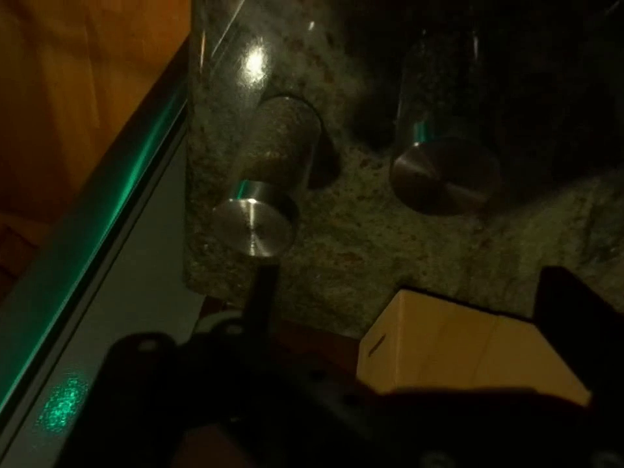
(1) What is the Euclidean distance between the knife block near (455, 344) and the jar near (271, 166) in cm? Use a full sentence.
Solution: The actual distance between the knife block near (455, 344) and the jar near (271, 166) is close to 22.8 centimeters.
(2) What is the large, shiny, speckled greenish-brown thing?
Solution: It is a polished stone surface that looks like a granite counter.
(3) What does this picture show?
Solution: It shows a dimly lit, speckled stone surface with two metal-ended cylinders on it, a light wooden object near the bottom, and dark gripper parts in the foreground.
(4) which of the knife block near (455, 344) and the jar near (271, 166) does the camera see from farther away
Use a full sentence.
Solution: Of the pair the knife block near (455, 344) and the jar near (271, 166), the one farther out is the knife block.
(5) Estimate the distance between the camera and the spot at pixel (399, 335). Answer in cm. Use a full sentence.
Solution: The camera is separated from the spot at pixel (399, 335) by 37.6 centimeters.
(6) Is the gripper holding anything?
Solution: No, it does not appear to be holding anything.
